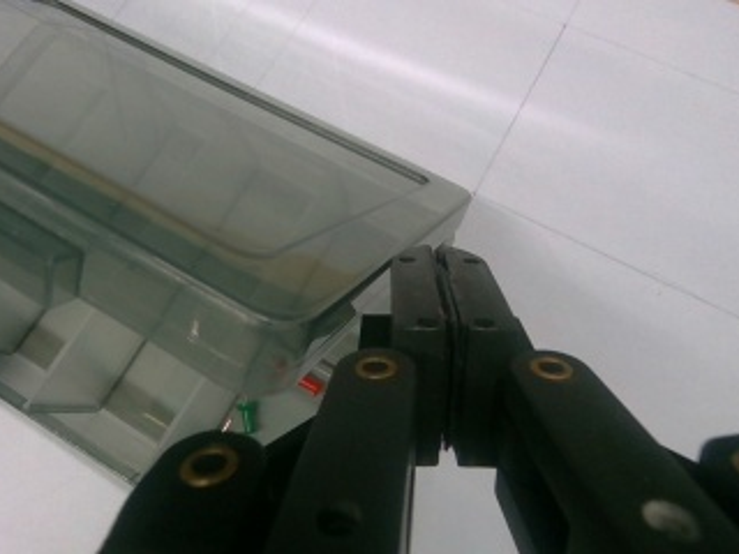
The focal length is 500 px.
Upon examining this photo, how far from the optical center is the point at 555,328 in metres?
0.207

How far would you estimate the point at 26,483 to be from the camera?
8.28 inches

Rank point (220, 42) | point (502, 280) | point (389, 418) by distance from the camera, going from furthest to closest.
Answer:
1. point (220, 42)
2. point (502, 280)
3. point (389, 418)

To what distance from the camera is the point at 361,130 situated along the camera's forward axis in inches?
9.39

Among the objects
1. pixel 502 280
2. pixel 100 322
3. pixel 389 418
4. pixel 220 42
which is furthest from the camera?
pixel 220 42

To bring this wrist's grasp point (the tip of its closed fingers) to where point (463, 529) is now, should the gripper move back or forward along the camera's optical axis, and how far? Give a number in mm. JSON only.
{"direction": "forward", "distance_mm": 80}

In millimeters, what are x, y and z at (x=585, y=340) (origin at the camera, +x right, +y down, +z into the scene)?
(90, 27, 205)

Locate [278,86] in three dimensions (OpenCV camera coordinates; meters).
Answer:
(-0.044, -0.094, 0.248)

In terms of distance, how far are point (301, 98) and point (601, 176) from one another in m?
0.146

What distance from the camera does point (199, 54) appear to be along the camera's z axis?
25.7cm

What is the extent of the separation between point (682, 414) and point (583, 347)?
0.151 ft

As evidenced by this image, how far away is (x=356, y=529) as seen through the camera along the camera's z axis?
0.047m

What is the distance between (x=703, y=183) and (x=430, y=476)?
17.6 centimetres

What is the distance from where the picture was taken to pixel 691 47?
0.771 feet

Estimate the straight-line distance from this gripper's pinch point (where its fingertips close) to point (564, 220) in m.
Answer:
0.133

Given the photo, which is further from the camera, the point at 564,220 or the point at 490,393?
the point at 564,220

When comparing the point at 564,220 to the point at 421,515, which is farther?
the point at 564,220

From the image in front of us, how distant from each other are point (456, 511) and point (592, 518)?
0.522 feet

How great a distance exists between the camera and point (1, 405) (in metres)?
0.220

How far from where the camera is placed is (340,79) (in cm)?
24.6

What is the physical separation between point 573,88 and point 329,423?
8.99 inches

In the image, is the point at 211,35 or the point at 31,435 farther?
the point at 211,35

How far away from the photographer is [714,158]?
0.220m

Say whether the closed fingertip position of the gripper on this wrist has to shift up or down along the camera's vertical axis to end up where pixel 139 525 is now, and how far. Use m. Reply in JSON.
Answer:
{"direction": "down", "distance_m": 0.018}

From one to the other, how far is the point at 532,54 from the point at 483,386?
0.214 metres

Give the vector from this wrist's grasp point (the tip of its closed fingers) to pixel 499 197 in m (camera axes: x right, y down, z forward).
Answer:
(0.045, -0.042, 0.112)

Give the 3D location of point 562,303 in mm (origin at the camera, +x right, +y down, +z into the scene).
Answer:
(82, 11, 209)
